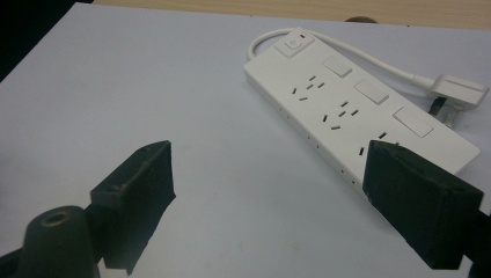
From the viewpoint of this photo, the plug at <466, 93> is 0.20 m away.
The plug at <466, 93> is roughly 0.02 m across.
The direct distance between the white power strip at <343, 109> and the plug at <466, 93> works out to 0.09 m.
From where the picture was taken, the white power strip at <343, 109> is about 0.23 m away.
